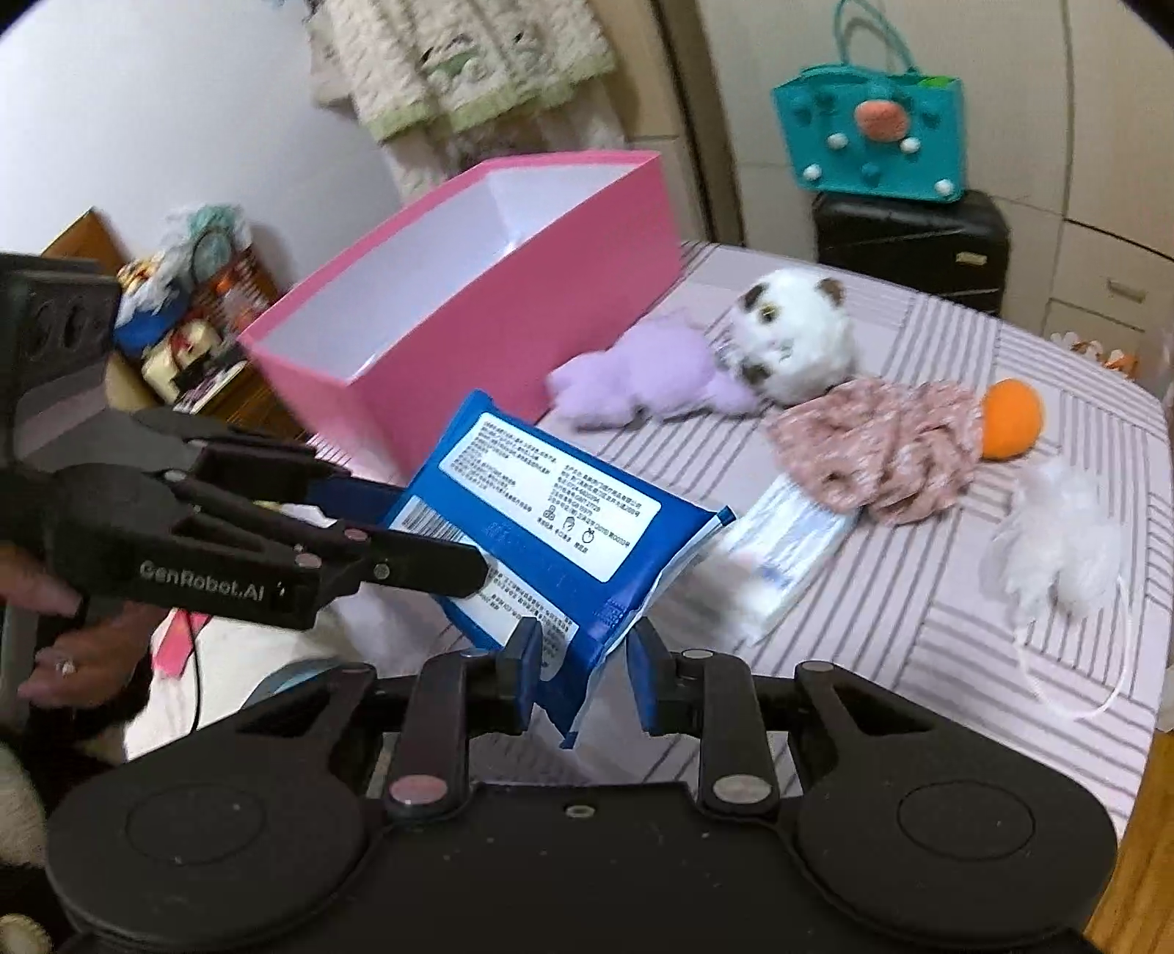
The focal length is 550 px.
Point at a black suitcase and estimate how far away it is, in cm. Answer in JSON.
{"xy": [952, 253], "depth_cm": 64.4}
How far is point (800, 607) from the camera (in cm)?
22.9
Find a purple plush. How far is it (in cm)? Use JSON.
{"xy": [662, 369], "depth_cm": 30.2}
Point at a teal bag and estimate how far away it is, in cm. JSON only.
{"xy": [862, 130], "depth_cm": 58.6}
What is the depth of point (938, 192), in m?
0.608
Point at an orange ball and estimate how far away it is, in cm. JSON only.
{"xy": [1012, 409], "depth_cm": 21.7}
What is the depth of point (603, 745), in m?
0.216
